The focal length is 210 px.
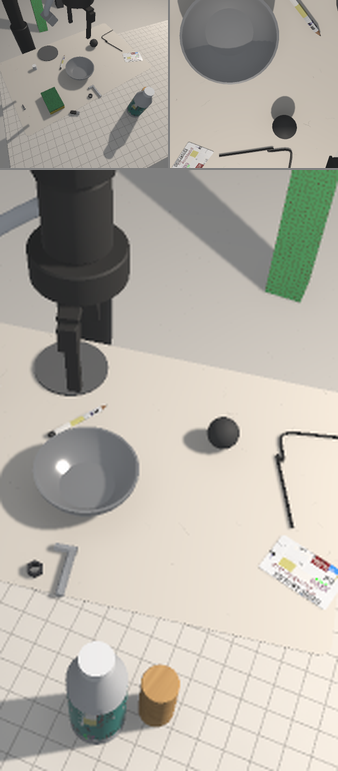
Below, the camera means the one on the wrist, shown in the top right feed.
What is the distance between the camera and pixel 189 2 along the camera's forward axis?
0.869ft

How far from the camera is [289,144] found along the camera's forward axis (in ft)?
1.344

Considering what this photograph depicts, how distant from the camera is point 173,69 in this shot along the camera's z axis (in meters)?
0.308

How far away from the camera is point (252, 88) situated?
13.34 inches

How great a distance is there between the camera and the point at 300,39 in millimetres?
307

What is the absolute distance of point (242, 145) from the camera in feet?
1.317

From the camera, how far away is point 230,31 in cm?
28.6

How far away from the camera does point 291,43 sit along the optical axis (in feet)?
1.010

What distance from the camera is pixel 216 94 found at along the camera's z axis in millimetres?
338
